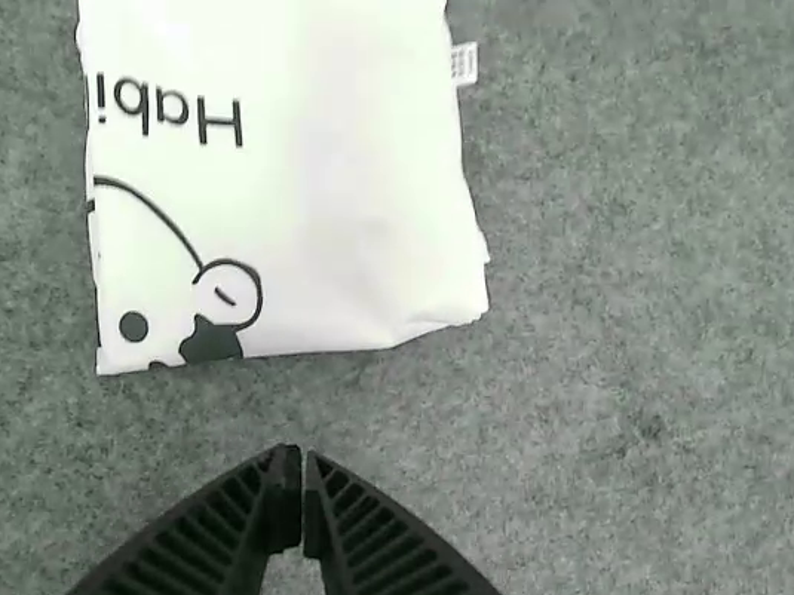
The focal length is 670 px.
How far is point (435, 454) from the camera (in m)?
0.274
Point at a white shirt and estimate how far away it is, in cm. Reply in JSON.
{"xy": [281, 163], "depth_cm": 25.7}
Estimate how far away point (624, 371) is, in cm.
30.1
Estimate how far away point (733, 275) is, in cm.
32.2
